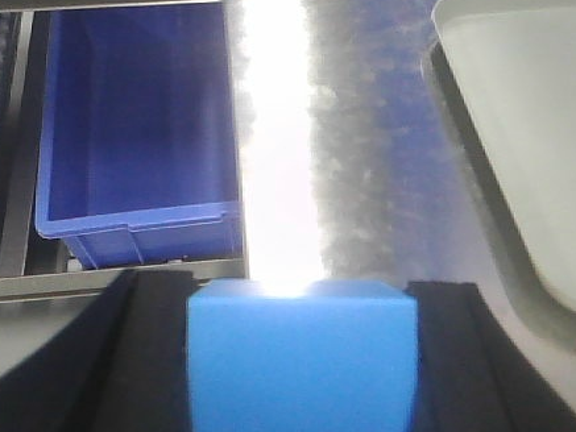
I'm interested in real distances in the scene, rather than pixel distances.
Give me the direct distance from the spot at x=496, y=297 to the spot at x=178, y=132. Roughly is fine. 33 inches
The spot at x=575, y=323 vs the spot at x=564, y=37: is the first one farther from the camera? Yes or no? no
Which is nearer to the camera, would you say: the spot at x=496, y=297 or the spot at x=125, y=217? the spot at x=496, y=297
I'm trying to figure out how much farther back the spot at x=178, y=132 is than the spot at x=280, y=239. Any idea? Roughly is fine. 30 inches
